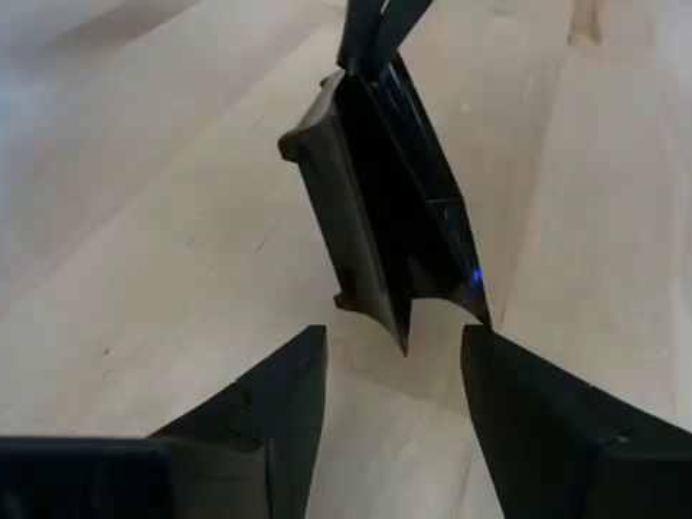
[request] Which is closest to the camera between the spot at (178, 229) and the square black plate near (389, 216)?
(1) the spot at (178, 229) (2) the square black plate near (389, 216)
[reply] (2)
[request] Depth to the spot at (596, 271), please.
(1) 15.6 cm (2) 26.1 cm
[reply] (1)
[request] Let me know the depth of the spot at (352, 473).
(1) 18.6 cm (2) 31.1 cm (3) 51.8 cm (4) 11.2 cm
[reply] (4)
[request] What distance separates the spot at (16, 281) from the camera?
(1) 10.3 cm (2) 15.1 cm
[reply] (2)
